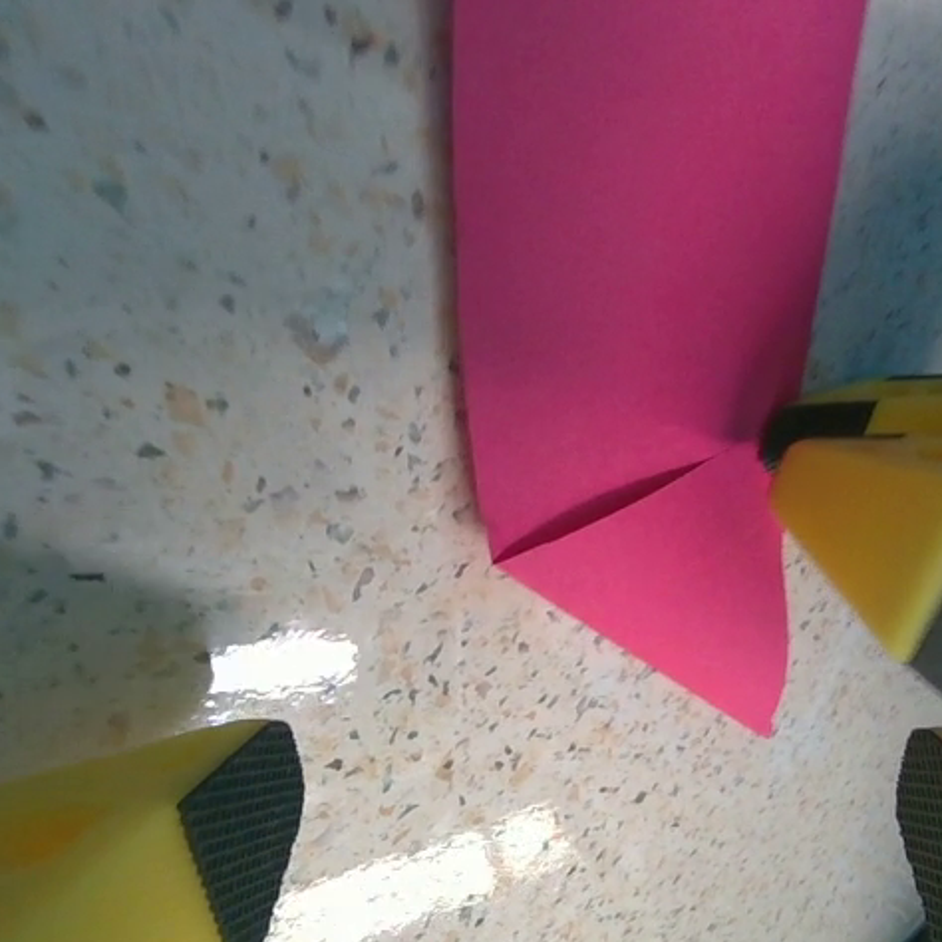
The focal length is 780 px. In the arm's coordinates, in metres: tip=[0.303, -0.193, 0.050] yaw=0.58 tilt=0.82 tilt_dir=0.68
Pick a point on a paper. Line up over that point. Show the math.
Paper: pixel (648, 144)
Going straight down, the gripper lands at: (411, 630)
Gap right in the picture ≈ 0.049 m
Gap up in the picture ≈ 0.068 m
Picture right, in the arm's axes = (cos(yaw), sin(yaw)) = (cos(0.58), sin(0.58)) = (0.836, 0.548)
Picture up, in the arm's axes = (-sin(yaw), cos(yaw)) = (-0.548, 0.836)
Move = gap right × picture right + gap up × picture up = 0.049 × (0.836, 0.548) + 0.068 × (-0.548, 0.836) = (0.004, 0.084) m
Target = tip + move = (0.303, -0.193) + (0.004, 0.084) = (0.307, -0.109) m
Length of the move = √(0.004² + 0.084²) = 0.084 m
Lined up to begin with (within 0.02 m)? 0.084 ≥ 0.02, so no
